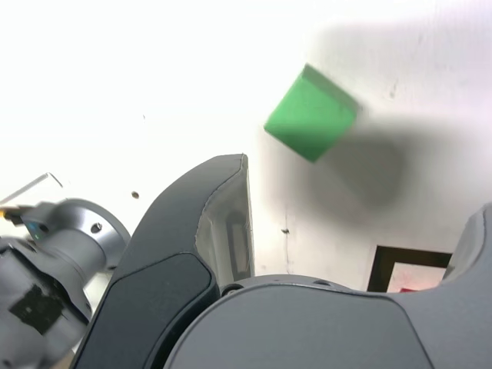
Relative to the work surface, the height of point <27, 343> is 0.124 m.
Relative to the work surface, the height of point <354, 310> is 0.178 m.
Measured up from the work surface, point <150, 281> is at 0.176 m.
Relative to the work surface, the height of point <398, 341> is 0.182 m.
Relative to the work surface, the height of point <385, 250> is 0.000 m.
